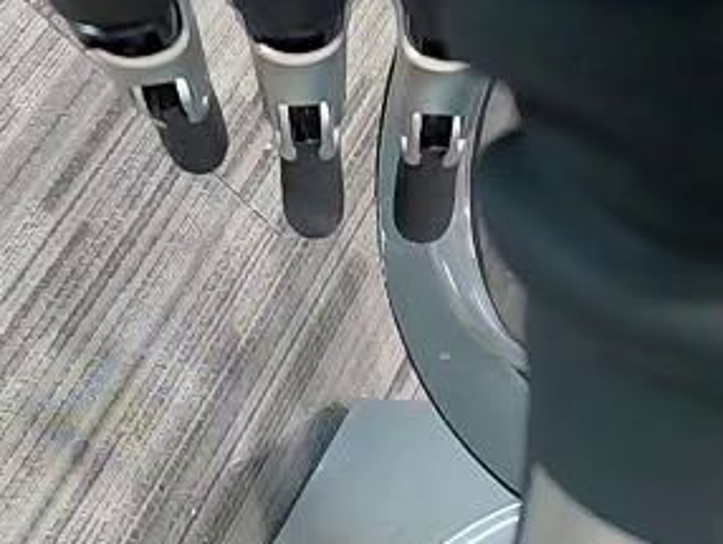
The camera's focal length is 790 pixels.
- depth of the spot at pixel (195, 456): 68.9 centimeters
- depth of the spot at pixel (625, 36): 5.9 centimeters
- depth of the spot at pixel (145, 77): 13.7 centimeters
- depth of the spot at pixel (218, 218): 71.8 centimeters
